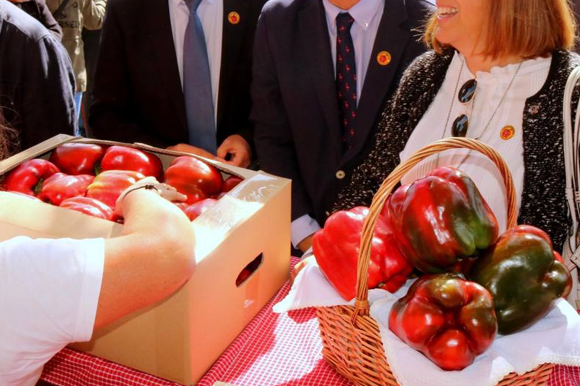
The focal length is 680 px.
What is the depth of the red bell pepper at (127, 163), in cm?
173.8
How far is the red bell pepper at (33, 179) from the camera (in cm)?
167.3
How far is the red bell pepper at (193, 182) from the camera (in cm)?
165.4
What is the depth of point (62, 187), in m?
1.584
